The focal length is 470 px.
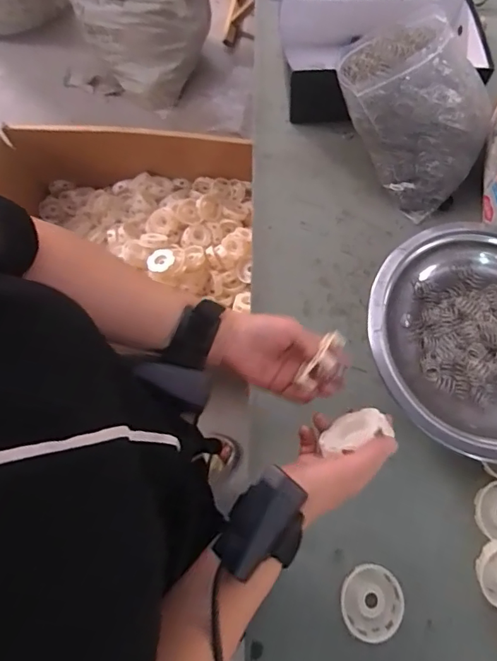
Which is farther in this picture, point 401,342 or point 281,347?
point 401,342

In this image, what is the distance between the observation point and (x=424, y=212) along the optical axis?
0.691 metres

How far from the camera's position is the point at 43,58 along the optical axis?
5.456 feet

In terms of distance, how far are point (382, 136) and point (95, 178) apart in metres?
0.934

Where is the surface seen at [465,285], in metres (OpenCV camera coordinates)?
(0.318, -0.067, 0.647)

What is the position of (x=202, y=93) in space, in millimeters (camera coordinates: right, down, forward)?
(-163, -860, 1601)

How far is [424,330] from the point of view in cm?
64.3

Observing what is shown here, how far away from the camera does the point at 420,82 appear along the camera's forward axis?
1.732 ft

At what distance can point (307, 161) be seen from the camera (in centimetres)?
73.6

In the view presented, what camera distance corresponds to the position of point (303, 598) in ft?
1.990

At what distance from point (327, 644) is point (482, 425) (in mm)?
301

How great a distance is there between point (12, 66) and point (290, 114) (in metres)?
1.470

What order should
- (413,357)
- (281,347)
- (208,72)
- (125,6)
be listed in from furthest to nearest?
1. (208,72)
2. (125,6)
3. (413,357)
4. (281,347)

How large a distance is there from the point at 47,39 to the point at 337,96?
4.808 feet

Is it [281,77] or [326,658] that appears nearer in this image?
[326,658]

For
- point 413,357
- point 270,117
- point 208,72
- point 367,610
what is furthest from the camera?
point 208,72

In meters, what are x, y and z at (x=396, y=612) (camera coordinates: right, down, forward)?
(0.173, 0.309, 0.578)

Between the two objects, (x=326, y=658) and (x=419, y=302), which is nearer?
(x=326, y=658)

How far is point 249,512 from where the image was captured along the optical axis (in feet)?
1.202

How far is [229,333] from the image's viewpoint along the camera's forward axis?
45.9 cm

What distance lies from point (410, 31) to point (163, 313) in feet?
1.679

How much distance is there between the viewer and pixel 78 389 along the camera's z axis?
0.939 feet

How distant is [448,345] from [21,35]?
185.8 cm
